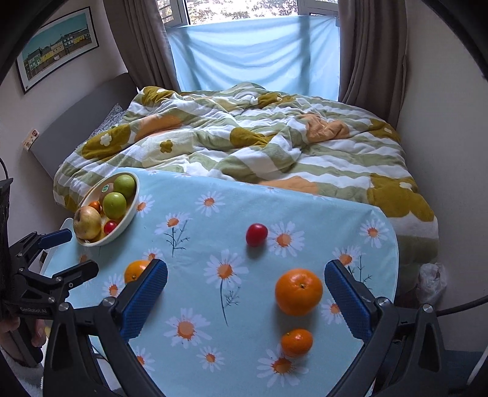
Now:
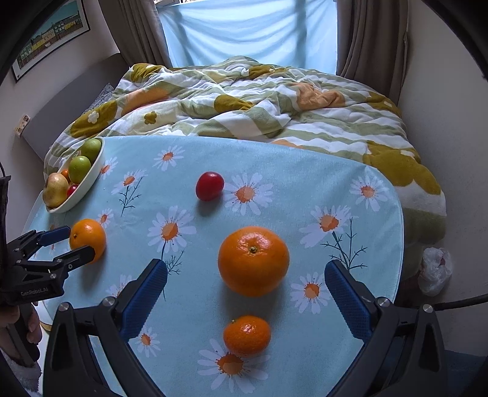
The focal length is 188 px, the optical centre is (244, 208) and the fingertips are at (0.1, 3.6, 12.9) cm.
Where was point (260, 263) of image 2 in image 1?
[307, 294]
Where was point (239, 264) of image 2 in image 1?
[294, 296]
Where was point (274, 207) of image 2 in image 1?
[306, 250]
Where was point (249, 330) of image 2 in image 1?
[301, 338]
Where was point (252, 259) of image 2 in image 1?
[302, 292]
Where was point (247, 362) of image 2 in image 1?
[294, 362]
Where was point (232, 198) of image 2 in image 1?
[274, 243]
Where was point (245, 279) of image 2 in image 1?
[296, 305]
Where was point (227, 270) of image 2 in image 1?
[285, 301]
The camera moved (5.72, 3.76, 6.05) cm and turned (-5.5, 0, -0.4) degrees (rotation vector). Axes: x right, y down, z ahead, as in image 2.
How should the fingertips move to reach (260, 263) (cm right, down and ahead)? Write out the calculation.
In image 1: (307, 294)
Lens distortion: too large to triangulate
Depth by eye ≈ 13.0 cm
Right of the camera = (x - centre x) * depth / focal length = (260 - 244) * 13.0 / 188 = 1.1 cm
Down from the camera = (y - centre y) * depth / focal length = (263 - 208) * 13.0 / 188 = 3.8 cm
Offset = (right, down, depth) - fingertips = (1.1, 3.8, 13.0) - (0.1, 3.6, 12.9) = (1.0, 0.2, 0.1) cm
Between the fingers? yes
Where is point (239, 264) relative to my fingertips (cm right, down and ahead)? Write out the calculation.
In image 1: (294, 296)
Lens distortion: too large to triangulate
Depth by eye ≈ 13.3 cm
Right of the camera = (x - centre x) * depth / focal length = (239 - 244) * 13.3 / 188 = -0.4 cm
Down from the camera = (y - centre y) * depth / focal length = (264 - 208) * 13.3 / 188 = 4.0 cm
Offset = (right, down, depth) - fingertips = (-0.4, 4.0, 13.3) - (0.1, 3.6, 12.9) = (-0.5, 0.4, 0.4) cm
Between the fingers? yes
